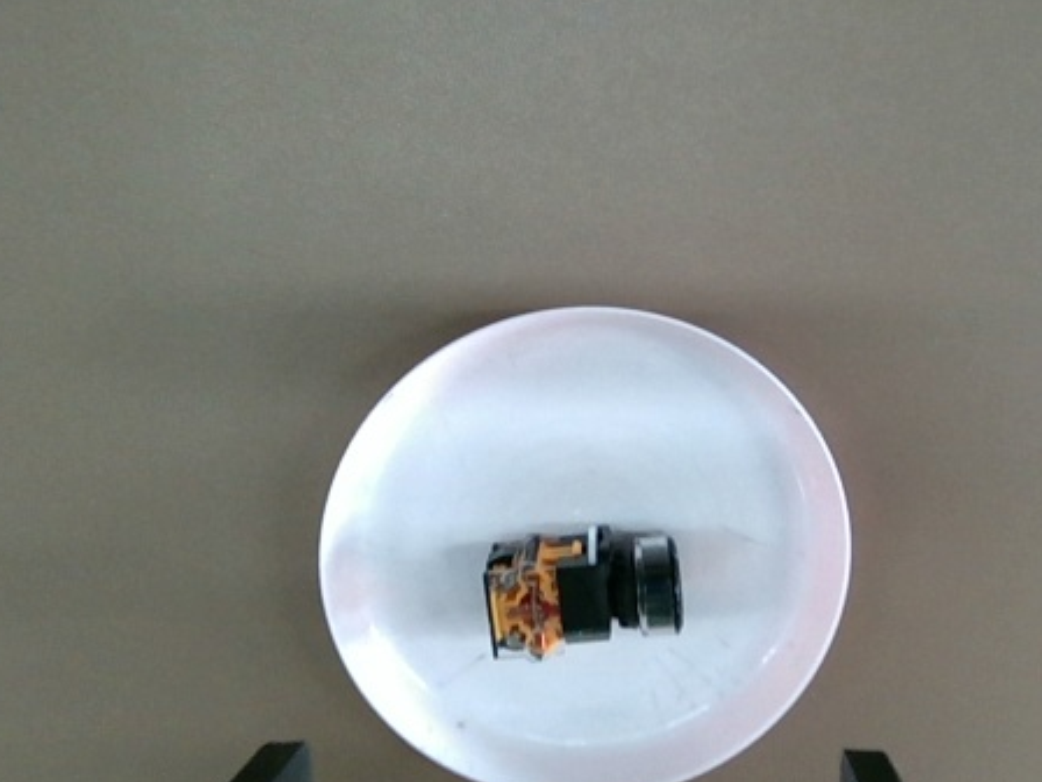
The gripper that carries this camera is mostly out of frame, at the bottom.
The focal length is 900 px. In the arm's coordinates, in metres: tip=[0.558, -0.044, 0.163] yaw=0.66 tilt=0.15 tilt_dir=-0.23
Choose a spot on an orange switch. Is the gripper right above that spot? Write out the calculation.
Orange switch: pixel (580, 592)
Going straight down, the gripper lands at: (563, 504)
Error right in the image ≈ 0.004 m
Error up in the image ≈ -0.022 m
Image right, in the arm's axes = (cos(yaw), sin(yaw)) = (cos(0.66), sin(0.66)) = (0.790, 0.613)
Image up, in the arm's axes = (-sin(yaw), cos(yaw)) = (-0.613, 0.790)
Move = error right × image right + error up × image up = 0.004 × (0.790, 0.613) + (-0.022) × (-0.613, 0.790) = (0.017, -0.015) m
Goal = tip + move = (0.558, -0.044) + (0.017, -0.015) = (0.575, -0.059) m
Distance to move = √(0.017² + (-0.015)²) = 0.023 m
Lined up (within 0.02 m)? 0.023 ≥ 0.02, so no
